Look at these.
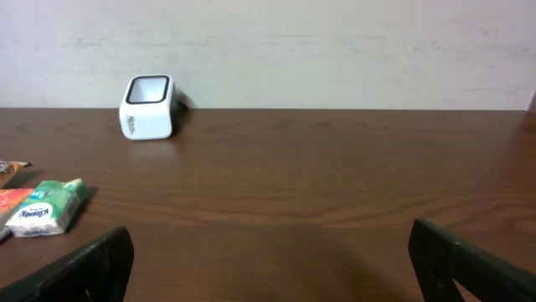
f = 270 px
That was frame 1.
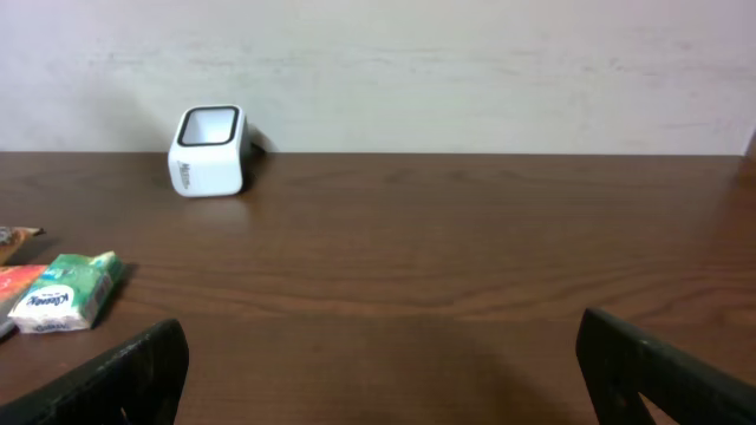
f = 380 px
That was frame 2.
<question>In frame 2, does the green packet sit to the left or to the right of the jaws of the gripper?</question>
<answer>left</answer>
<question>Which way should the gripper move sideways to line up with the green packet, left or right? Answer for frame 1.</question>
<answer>left</answer>
